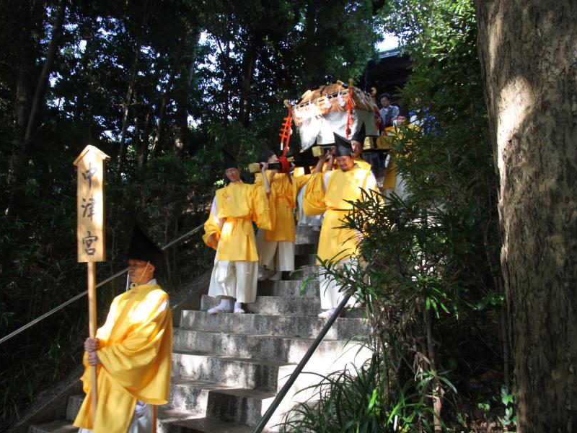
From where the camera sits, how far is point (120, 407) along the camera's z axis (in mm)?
3807

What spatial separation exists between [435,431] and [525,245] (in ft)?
5.68

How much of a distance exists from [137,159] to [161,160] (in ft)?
5.72

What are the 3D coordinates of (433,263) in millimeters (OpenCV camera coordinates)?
(991, 319, 3590)

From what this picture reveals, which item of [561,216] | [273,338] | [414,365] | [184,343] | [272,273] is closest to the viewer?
[561,216]

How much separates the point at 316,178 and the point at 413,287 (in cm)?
348

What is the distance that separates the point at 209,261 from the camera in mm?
8588

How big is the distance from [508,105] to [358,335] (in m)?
2.73

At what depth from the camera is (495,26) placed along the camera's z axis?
2383mm

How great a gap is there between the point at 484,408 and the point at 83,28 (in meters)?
9.11

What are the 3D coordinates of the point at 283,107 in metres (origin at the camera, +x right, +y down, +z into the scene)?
(-0.12, -2.39, 11.51)

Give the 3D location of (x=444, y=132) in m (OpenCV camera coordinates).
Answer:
(1.17, -0.63, 3.92)

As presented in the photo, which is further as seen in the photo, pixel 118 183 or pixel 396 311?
pixel 118 183

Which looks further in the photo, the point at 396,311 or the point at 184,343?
the point at 184,343

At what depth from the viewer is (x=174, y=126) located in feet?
35.8

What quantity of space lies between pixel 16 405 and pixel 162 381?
2979 mm

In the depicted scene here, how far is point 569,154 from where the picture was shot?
204cm

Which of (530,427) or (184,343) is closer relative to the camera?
(530,427)

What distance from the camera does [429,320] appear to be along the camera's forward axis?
11.8 feet

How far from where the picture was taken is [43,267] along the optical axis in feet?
22.4

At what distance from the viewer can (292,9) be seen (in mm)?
11149

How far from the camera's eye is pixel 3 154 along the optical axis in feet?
22.0

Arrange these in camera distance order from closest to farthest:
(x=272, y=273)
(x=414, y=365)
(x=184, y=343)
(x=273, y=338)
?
(x=414, y=365)
(x=273, y=338)
(x=184, y=343)
(x=272, y=273)
